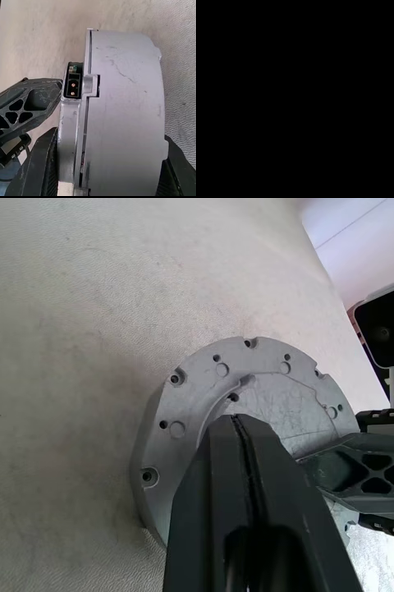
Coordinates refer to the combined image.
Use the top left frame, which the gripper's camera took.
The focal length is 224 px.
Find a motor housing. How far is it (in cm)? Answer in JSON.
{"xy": [117, 130], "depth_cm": 6.8}
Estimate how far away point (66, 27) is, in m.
0.239
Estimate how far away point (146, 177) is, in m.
0.069
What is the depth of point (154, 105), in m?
0.070
